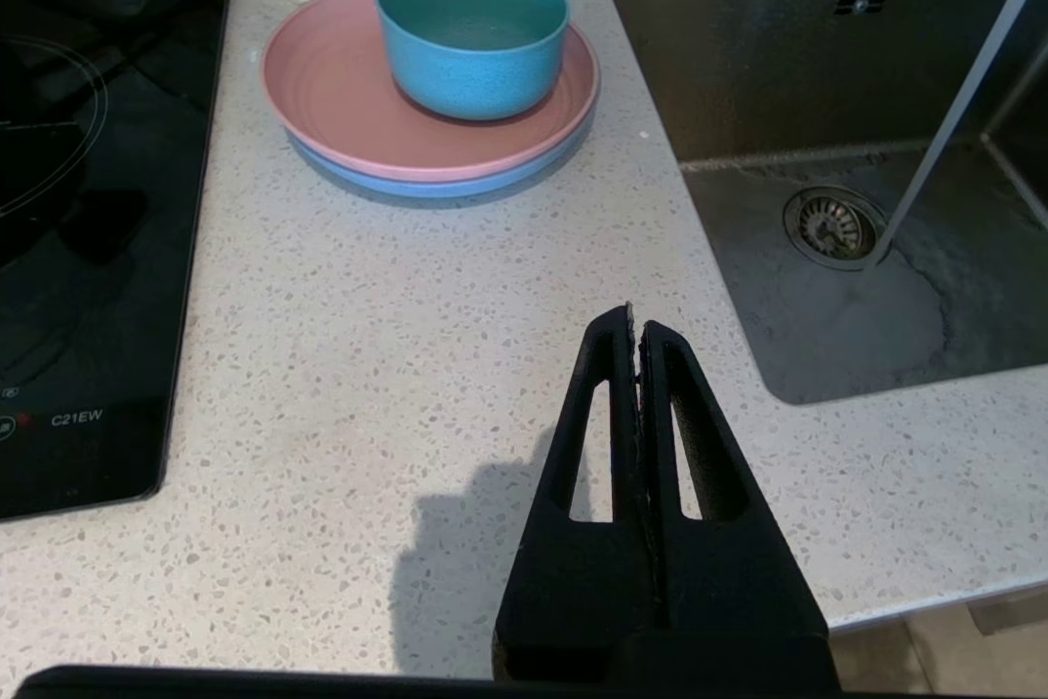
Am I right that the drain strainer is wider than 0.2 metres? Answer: Nope
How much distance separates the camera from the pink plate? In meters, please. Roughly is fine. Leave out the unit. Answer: 0.36
